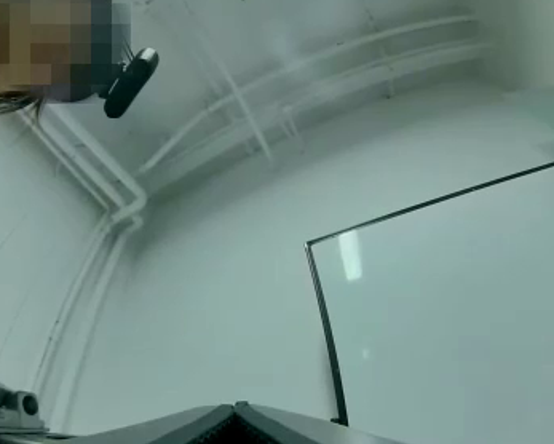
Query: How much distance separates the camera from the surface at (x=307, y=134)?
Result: About 213.3 centimetres
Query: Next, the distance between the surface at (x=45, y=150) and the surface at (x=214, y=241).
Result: About 152.0 centimetres
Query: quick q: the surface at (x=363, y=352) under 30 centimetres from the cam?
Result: No
